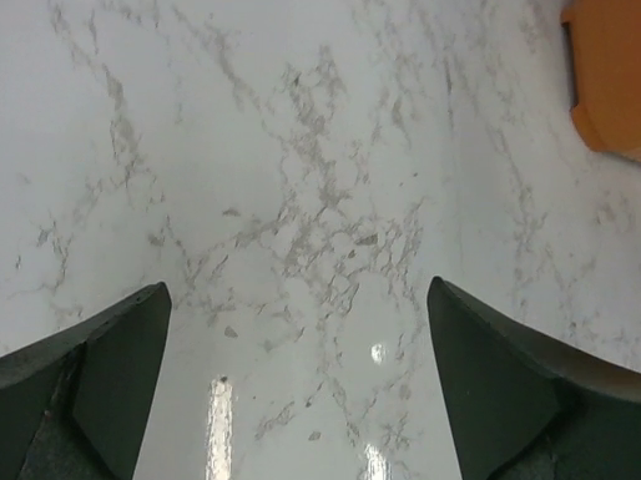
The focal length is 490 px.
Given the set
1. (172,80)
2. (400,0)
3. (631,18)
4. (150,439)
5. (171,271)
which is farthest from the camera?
(631,18)

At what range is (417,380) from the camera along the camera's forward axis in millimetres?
434

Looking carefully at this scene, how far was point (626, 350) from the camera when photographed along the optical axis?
59.3 cm

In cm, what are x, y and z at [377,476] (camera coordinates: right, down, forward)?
(4.5, 19.1, 39.7)

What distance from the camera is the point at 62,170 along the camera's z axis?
32.3 centimetres

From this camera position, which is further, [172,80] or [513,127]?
[513,127]

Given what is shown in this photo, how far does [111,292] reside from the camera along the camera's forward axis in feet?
1.061

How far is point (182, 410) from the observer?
0.332 metres

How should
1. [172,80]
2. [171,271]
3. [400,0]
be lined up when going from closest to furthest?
[171,271]
[172,80]
[400,0]

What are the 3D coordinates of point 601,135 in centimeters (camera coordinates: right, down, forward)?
(34.8, -13.0, 61.2)

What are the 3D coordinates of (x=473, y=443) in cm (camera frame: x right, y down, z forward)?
(3.5, 4.6, 11.3)

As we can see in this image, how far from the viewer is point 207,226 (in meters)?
0.366

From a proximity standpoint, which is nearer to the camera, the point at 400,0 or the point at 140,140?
the point at 140,140

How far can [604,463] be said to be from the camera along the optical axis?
65mm

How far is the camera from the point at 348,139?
44.8cm

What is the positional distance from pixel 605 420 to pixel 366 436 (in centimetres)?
36.1

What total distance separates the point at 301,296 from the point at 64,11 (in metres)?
0.276

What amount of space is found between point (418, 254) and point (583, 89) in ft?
1.138

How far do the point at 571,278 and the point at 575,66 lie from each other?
0.278m

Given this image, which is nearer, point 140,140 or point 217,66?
point 140,140

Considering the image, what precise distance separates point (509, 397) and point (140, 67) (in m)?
0.359

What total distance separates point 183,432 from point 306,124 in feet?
0.872

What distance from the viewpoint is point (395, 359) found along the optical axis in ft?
1.400
